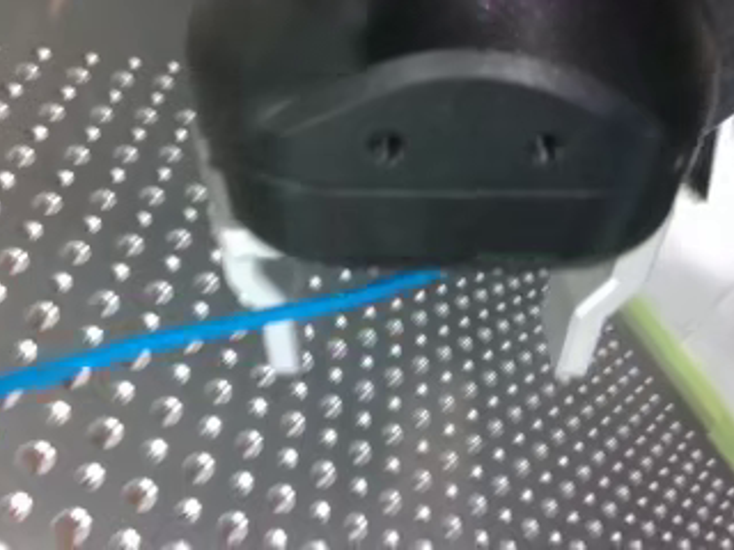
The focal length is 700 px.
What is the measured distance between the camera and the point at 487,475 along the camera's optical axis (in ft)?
0.914

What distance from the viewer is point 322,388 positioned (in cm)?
25.1

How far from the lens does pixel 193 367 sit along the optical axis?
0.222 metres

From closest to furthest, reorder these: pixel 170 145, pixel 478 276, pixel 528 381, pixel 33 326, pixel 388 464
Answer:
pixel 33 326 < pixel 388 464 < pixel 170 145 < pixel 528 381 < pixel 478 276

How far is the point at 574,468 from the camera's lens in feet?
1.044

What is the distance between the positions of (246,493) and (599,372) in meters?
0.241

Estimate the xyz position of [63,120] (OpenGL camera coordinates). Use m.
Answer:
(-0.106, 0.054, -0.249)

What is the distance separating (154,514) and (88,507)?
0.018 metres

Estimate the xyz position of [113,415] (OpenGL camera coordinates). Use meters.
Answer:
(-0.071, -0.040, -0.197)

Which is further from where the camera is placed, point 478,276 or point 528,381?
point 478,276

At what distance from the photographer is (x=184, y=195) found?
26.4 centimetres

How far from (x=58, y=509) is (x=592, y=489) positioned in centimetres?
23.4

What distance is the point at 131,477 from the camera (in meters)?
0.190

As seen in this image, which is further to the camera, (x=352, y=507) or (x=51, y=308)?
(x=352, y=507)

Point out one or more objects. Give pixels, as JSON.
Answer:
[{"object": "cable", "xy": [120, 349]}]

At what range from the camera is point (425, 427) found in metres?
0.272

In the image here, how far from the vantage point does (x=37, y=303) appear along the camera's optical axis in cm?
20.3

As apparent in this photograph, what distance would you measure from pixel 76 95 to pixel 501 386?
0.697 ft
